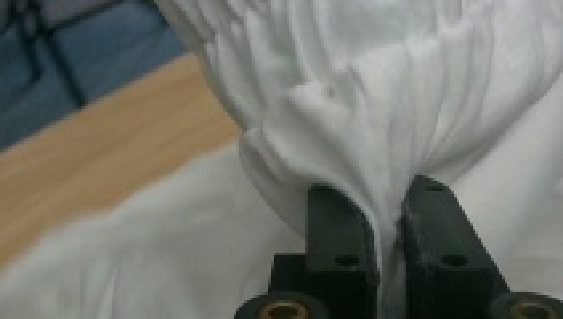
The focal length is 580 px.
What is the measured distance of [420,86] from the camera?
0.105 metres

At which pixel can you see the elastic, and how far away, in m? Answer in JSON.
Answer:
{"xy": [383, 33], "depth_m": 0.106}

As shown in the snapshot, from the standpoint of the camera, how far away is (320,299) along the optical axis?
7.8 centimetres

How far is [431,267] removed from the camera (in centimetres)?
7.5

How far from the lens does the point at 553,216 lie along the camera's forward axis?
0.325m

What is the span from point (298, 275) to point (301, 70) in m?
0.038

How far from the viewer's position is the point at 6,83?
165.0 cm

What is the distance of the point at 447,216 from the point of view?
0.089 meters

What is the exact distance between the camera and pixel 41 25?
1276mm

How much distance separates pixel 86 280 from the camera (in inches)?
12.59

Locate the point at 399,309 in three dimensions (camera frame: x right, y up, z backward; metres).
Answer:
(0.019, -0.024, -0.089)

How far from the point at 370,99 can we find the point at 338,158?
0.038 feet

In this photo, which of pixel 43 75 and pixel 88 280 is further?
pixel 43 75

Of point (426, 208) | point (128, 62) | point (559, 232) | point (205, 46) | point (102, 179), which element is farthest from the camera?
point (128, 62)

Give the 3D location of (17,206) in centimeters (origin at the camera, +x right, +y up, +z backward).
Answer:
(-17.3, -3.1, -39.1)

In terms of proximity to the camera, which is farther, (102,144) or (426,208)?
(102,144)

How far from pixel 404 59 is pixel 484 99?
0.022 meters

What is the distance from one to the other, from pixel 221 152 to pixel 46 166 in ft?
0.415
